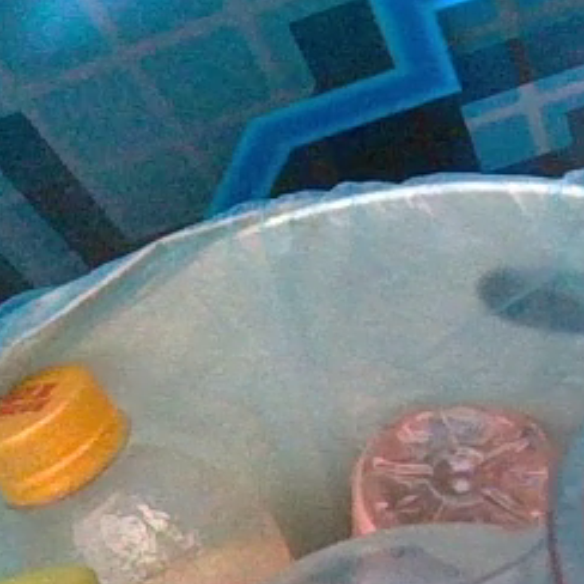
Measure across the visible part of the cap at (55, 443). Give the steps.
Actual span ≈ 2.6 cm
Edge pixels: (13, 388), (85, 483)
Apparent span = sqrt((85 - 13)^2 + (483 - 388)^2) = 119 px
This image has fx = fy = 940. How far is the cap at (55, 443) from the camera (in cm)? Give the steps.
Distance from the camera = focal length * actual span / apparent span = 940 * 2.6 / 119 = 20.5 cm
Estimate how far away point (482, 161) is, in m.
0.335
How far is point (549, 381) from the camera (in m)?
0.249
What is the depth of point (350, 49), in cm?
29.1
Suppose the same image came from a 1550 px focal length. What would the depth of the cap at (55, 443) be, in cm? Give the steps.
Distance from the camera = focal length * actual span / apparent span = 1550 * 2.6 / 119 = 33.9 cm
